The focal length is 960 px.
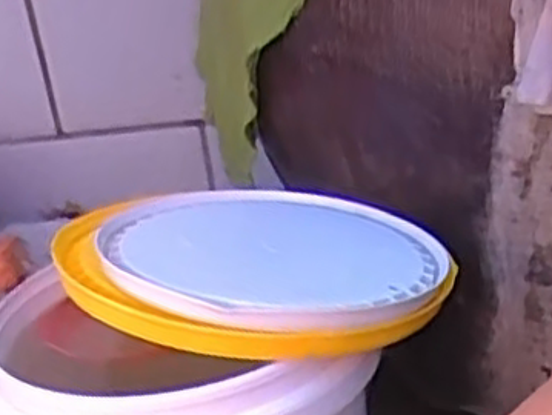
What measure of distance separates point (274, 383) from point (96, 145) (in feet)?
2.948

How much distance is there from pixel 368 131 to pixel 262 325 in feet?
0.844

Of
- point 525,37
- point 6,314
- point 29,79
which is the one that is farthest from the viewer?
point 29,79

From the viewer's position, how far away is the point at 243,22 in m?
0.821

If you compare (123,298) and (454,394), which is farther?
(454,394)

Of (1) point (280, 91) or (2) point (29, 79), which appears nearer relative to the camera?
(1) point (280, 91)

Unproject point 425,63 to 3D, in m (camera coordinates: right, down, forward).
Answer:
(0.114, -0.110, 0.744)

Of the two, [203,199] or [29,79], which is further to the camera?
[29,79]

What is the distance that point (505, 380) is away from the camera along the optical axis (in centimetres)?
97.4

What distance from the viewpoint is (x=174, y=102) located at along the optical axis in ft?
4.665

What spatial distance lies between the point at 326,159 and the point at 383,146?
0.218 ft

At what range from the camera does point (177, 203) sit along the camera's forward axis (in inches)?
31.61

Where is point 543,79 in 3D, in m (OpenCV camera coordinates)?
(0.193, -0.092, 0.697)

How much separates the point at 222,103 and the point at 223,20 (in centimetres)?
8.1

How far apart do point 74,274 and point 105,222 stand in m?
0.081

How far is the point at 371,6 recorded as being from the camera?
0.751 meters

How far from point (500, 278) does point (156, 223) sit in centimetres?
31.8

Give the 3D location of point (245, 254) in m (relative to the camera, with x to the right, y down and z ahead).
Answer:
(-0.023, 0.035, 0.709)

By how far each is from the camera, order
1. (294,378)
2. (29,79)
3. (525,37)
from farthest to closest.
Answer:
(29,79), (525,37), (294,378)

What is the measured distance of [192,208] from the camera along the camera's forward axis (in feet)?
2.595

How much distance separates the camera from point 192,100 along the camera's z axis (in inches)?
55.49

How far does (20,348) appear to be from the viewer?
29.50 inches

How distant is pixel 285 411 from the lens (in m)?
0.637
